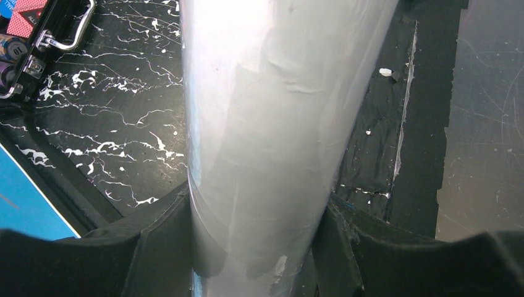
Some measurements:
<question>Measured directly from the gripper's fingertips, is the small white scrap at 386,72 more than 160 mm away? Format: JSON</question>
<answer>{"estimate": true}</answer>
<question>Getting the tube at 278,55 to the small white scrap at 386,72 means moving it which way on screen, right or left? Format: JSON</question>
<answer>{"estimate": "right"}</answer>
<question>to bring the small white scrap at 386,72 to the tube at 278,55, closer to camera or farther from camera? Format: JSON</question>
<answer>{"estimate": "closer"}</answer>
